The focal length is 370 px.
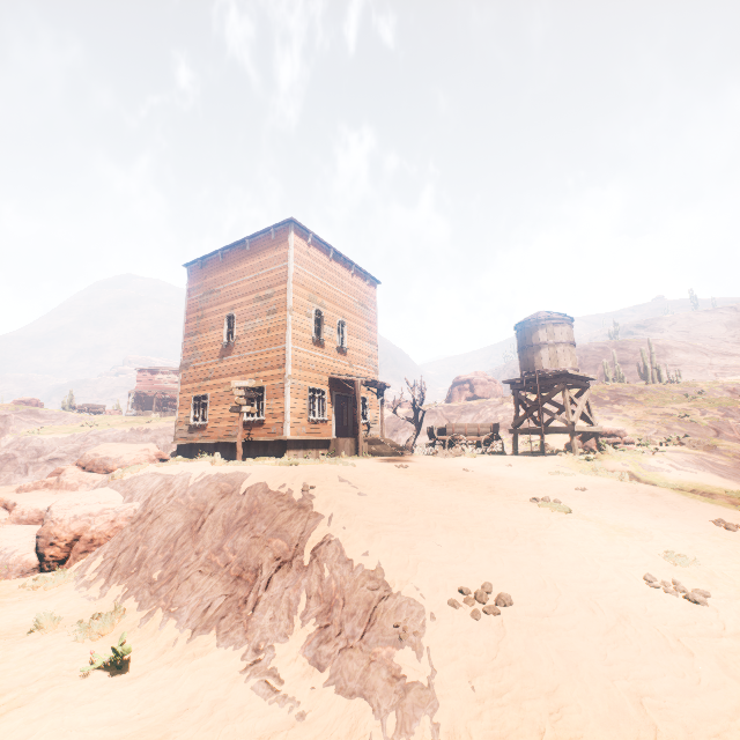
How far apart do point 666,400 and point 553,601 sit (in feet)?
97.2

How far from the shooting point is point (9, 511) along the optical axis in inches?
457

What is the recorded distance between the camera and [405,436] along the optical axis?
3847 cm

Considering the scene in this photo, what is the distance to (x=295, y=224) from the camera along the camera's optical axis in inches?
703

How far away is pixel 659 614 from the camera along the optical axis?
4.80m

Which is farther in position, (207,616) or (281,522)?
(281,522)

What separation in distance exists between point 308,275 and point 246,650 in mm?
15812

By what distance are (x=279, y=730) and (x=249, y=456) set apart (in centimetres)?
1369

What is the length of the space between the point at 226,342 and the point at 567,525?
16.4m

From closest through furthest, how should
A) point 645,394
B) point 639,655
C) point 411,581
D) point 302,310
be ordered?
point 639,655 < point 411,581 < point 302,310 < point 645,394

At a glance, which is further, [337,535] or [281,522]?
[281,522]

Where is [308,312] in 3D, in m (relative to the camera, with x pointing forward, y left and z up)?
(17.89, 2.99, 2.77)

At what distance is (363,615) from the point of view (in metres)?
4.86

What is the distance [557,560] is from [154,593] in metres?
7.16

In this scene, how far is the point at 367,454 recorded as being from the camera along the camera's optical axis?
55.3 ft

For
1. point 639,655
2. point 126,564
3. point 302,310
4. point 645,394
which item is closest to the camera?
point 639,655

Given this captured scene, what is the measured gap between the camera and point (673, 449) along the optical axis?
1741cm

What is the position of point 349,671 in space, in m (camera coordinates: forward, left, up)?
(4.29, 0.23, -3.49)

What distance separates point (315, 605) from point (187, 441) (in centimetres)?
1604

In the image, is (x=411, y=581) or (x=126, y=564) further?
(x=126, y=564)

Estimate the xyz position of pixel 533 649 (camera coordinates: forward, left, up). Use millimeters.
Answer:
(4086, -1807, -3084)

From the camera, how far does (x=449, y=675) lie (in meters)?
3.78

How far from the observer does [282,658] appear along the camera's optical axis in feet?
15.4
